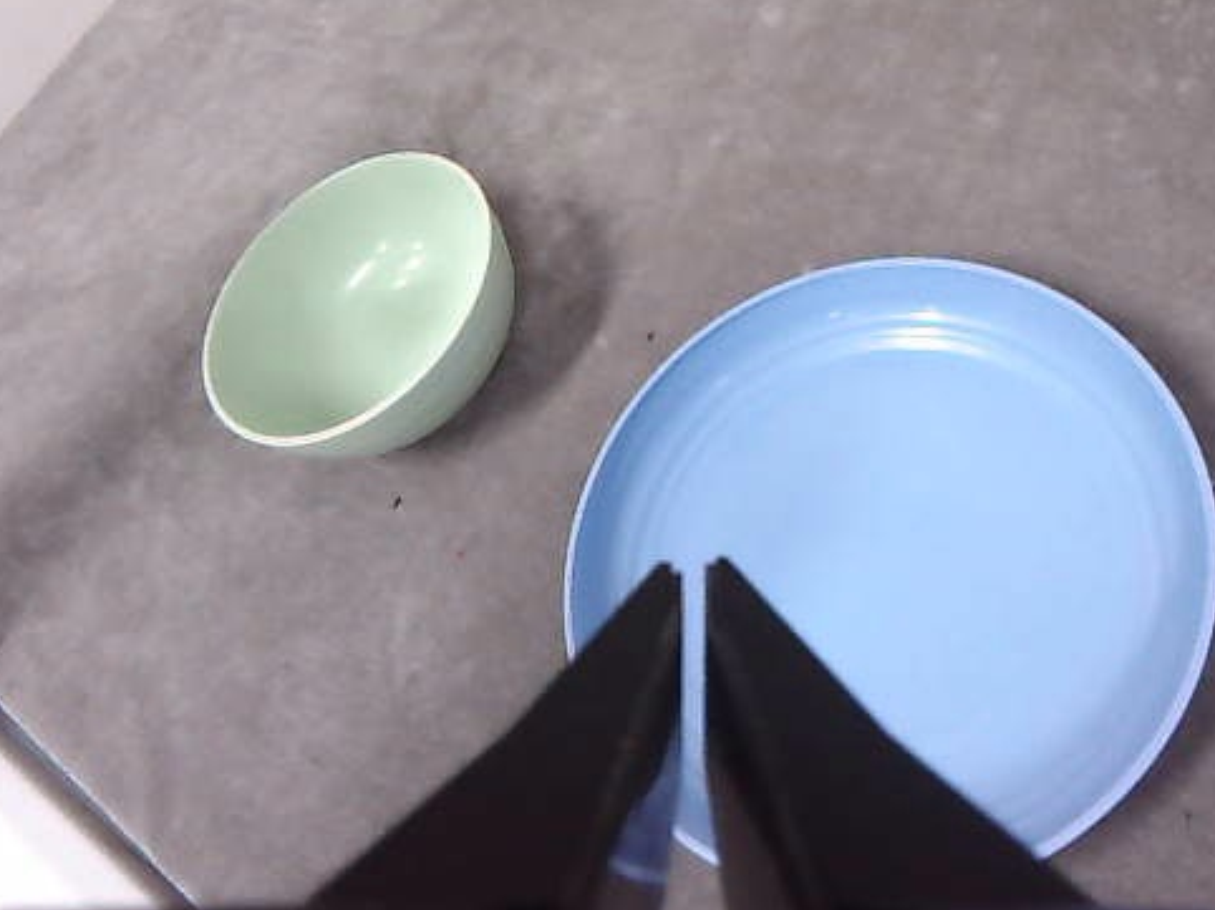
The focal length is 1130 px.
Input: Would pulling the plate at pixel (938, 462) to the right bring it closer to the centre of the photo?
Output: no
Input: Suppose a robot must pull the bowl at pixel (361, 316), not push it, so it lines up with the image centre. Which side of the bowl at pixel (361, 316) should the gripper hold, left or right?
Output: right
